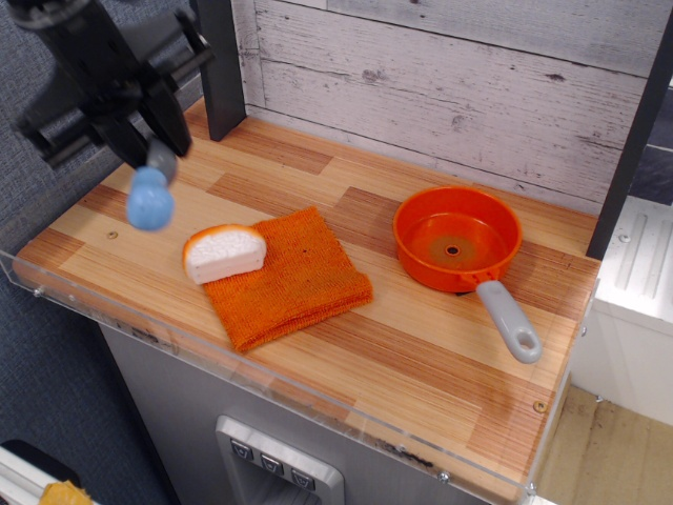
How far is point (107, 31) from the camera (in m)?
0.29
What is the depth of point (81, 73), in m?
0.29
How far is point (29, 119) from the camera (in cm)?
30.6
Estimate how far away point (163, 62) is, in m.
0.34
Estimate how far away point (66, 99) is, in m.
0.31
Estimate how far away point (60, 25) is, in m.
0.27
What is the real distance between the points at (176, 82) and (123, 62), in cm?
3.7
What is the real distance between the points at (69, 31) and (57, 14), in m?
0.01
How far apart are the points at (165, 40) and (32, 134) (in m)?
0.08
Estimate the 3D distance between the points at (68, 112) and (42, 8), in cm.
5.0
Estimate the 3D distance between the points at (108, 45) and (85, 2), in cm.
2.8
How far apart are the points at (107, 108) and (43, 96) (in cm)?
3.0
